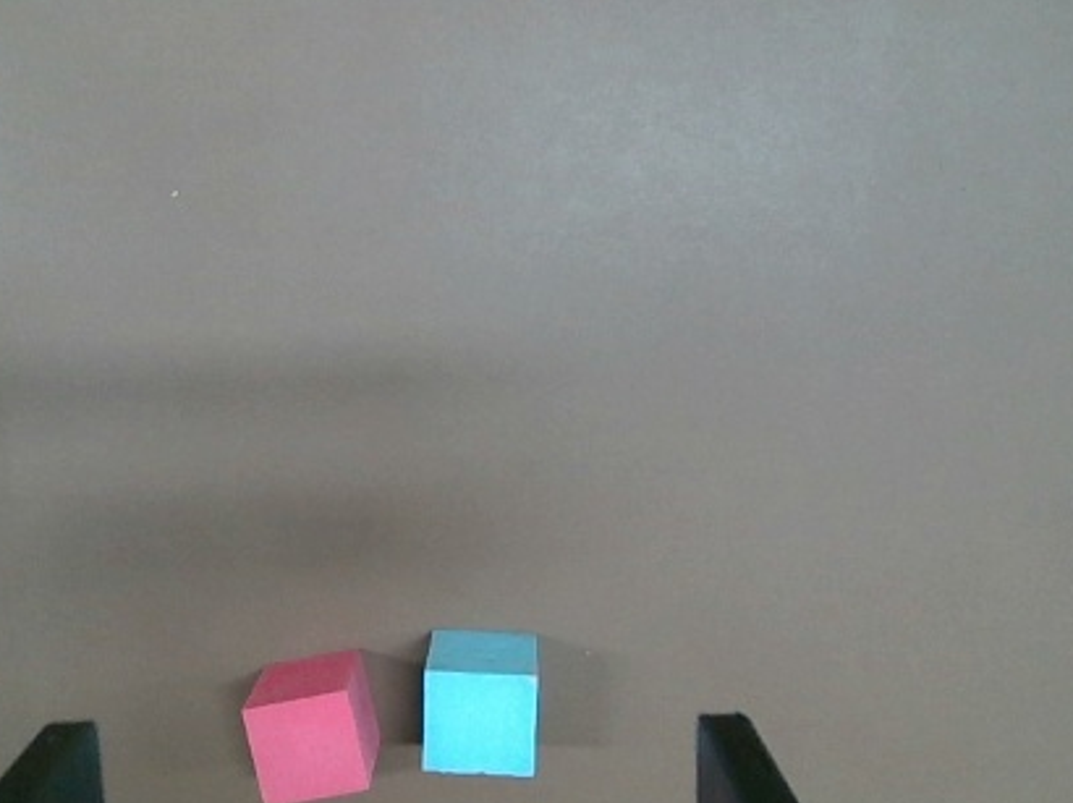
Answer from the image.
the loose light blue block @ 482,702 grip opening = 6.4 centimetres
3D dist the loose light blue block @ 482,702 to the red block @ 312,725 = 9.3 centimetres
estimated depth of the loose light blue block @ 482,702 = 54.6 centimetres
